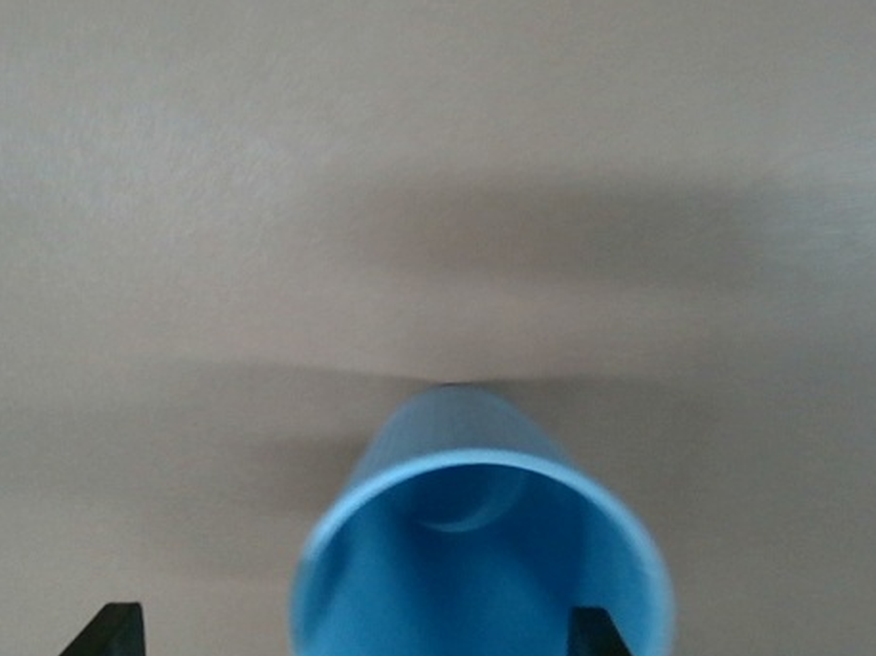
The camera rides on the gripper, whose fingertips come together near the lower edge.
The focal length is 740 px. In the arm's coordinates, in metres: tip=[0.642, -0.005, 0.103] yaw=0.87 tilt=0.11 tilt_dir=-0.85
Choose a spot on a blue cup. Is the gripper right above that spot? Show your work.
Blue cup: pixel (461, 544)
Going straight down, the gripper lands at: (372, 530)
Error right in the picture: about 0.029 m
Error up in the picture: about -0.016 m
Picture right, in the arm's axes = (cos(yaw), sin(yaw)) = (cos(0.87), sin(0.87)) = (0.645, 0.764)
Picture up, in the arm's axes = (-sin(yaw), cos(yaw)) = (-0.764, 0.645)
Move = error right * picture right + error up * picture up = 0.029 * (0.645, 0.764) + (-0.016) * (-0.764, 0.645) = (0.031, 0.012) m
Target = tip + move = (0.642, -0.005) + (0.031, 0.012) = (0.673, 0.007) m
Length of the move = sqrt(0.031^2 + 0.012^2) = 0.033 m
Lined up (within 0.02 m)? 0.033 >= 0.02, so no
